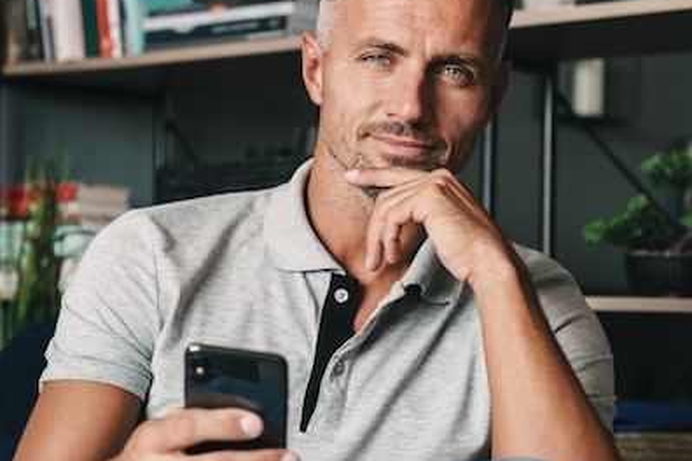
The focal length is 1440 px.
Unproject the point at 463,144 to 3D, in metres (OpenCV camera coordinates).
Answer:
(0.14, -0.10, 1.70)

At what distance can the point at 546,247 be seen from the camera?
277cm

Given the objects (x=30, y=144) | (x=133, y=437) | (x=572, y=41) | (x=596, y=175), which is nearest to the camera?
(x=133, y=437)

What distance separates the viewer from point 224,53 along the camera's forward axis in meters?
2.81

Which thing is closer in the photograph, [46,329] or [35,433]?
[35,433]

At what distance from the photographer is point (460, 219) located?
5.14 feet

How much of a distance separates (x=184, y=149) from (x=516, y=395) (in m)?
2.08

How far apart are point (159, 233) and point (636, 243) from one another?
3.71 feet

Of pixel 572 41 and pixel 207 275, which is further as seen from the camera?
pixel 572 41

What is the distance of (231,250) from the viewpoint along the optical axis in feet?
5.39

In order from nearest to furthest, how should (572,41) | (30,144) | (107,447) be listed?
(107,447) → (572,41) → (30,144)

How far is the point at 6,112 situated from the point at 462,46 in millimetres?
1734

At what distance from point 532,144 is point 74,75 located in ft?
5.15

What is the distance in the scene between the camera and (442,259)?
5.11 feet

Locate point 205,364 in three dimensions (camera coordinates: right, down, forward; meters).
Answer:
(-0.11, 0.11, 1.15)

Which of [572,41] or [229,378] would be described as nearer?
[229,378]

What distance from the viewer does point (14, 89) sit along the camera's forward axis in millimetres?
3169

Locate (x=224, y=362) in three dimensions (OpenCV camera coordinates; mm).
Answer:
(-98, 106, 1155)

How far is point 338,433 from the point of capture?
4.99 ft

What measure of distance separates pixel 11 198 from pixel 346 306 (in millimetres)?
1592

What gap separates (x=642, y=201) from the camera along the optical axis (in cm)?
244

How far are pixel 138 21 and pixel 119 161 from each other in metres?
0.47

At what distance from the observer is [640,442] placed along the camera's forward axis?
2.26 metres
